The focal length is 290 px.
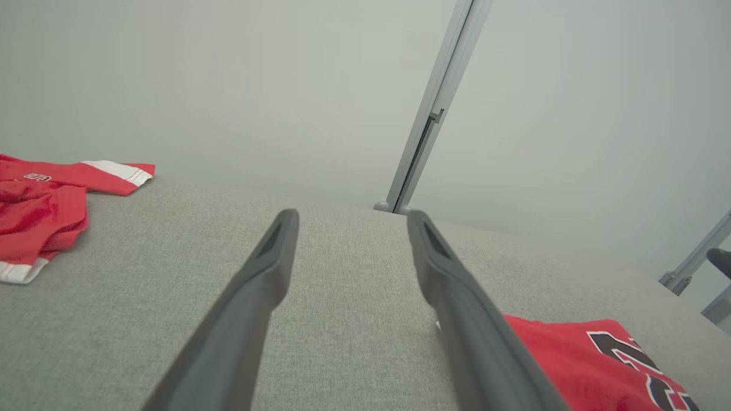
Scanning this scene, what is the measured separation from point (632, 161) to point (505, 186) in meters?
0.37

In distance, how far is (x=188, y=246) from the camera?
27.6cm

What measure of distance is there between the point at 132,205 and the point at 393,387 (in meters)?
0.32

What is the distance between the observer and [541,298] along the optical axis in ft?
1.14

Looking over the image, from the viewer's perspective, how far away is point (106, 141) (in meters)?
0.63

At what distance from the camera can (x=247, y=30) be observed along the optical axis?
55.0 centimetres

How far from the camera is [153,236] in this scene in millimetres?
276

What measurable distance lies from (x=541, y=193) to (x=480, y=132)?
276mm

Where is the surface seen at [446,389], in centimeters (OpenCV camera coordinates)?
(6.1, 13.7, 21.8)

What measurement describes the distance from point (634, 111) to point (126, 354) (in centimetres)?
105.2

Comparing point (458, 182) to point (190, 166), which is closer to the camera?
point (190, 166)

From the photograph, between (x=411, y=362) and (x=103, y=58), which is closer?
(x=411, y=362)

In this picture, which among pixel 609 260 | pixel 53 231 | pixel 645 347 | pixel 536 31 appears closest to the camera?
pixel 53 231

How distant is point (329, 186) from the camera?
28.82 inches

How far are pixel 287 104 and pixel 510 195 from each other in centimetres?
62.9

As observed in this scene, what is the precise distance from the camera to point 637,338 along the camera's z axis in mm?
332

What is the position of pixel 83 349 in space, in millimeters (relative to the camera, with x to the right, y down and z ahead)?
(-179, 92, 176)

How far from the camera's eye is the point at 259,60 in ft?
1.90

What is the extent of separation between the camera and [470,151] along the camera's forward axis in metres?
0.73

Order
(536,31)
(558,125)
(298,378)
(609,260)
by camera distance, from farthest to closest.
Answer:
(558,125) → (536,31) → (609,260) → (298,378)

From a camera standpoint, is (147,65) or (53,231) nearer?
(53,231)

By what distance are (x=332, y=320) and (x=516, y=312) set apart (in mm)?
201

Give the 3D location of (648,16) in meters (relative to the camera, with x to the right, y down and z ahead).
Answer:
(0.640, -0.425, 0.605)
